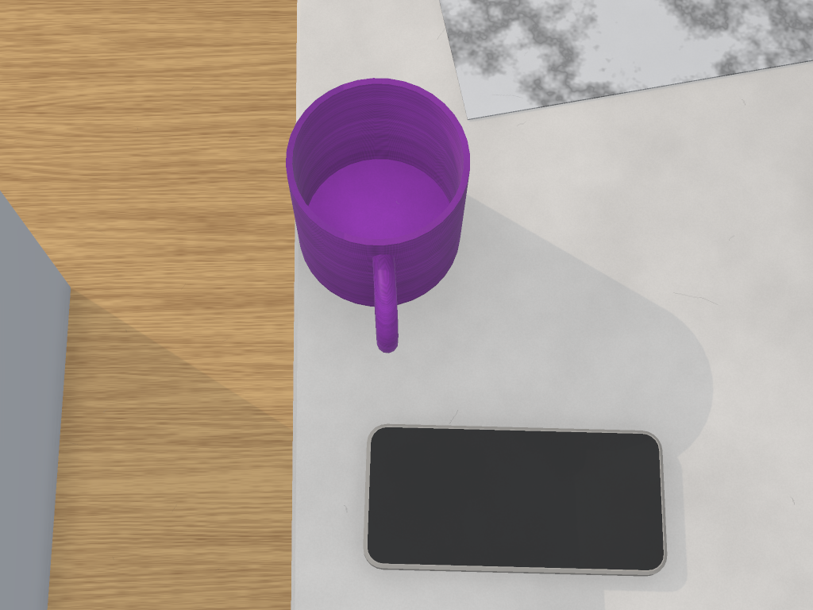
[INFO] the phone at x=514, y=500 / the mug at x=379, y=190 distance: 174 millimeters.
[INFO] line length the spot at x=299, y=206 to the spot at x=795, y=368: 261 millimeters.
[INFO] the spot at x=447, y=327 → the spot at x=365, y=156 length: 100 millimeters.
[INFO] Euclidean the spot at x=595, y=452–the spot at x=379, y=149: 188 millimeters.
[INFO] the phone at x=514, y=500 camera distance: 578 millimeters.
